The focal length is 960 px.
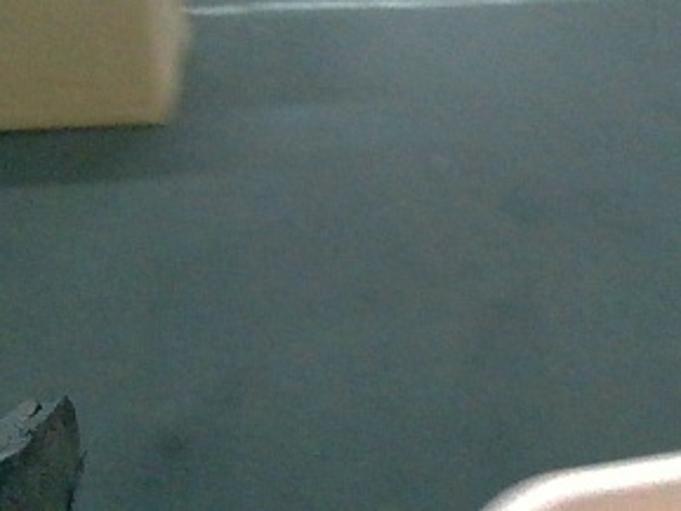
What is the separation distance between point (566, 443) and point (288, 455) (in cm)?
16.9

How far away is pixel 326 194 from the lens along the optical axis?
0.855 m

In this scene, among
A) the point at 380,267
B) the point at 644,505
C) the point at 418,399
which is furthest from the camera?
the point at 380,267

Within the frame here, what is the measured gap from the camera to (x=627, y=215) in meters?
0.819

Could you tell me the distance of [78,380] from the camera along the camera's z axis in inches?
25.26

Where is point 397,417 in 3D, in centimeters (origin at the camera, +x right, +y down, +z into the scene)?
(3.5, 10.2, 60.4)

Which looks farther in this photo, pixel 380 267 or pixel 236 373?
pixel 380 267

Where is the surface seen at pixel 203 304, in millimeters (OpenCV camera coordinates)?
(-101, 36, 713)

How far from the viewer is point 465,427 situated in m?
0.594

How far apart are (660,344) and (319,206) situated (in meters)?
0.315

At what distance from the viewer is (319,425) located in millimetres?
599

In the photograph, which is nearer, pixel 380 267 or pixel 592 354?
pixel 592 354

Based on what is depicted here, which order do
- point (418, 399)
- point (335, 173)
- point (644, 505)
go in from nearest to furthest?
1. point (644, 505)
2. point (418, 399)
3. point (335, 173)

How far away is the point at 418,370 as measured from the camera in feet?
2.109

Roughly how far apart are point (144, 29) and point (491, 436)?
1.805 ft

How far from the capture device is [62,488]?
97 mm

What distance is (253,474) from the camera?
565 millimetres

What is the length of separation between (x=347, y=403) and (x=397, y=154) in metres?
0.363

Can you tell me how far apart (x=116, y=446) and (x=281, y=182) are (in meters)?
0.347

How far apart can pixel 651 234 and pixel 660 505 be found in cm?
48.1

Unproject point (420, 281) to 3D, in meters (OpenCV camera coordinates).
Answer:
(0.061, 0.019, 0.733)

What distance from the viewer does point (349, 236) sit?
790mm
